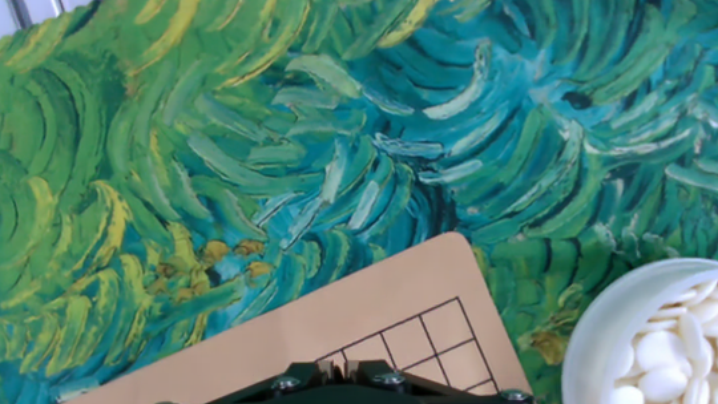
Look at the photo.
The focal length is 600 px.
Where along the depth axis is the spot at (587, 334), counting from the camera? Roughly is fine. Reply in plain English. Measured from the camera, the spot at (587, 334) is 309 millimetres away.
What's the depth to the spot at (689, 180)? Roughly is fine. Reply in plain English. The distance from the camera to the spot at (689, 180) is 334 millimetres.
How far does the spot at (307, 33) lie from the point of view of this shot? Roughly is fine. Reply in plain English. The estimated depth of the spot at (307, 33) from the camera is 311 millimetres.
